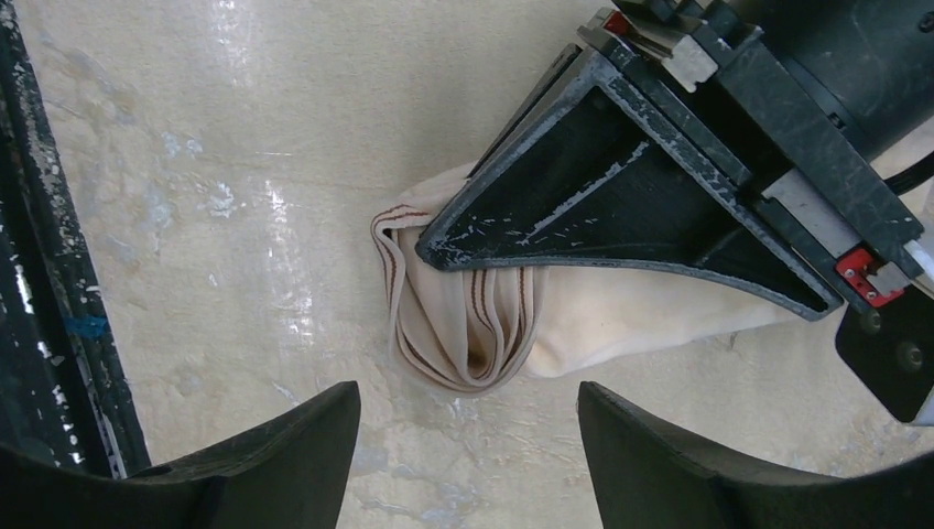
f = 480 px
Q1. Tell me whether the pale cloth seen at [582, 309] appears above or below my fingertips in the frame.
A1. The pale cloth seen at [582, 309] appears above the fingertips in the frame.

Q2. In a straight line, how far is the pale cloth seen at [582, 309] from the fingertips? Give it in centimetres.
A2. It's 7.3 cm.

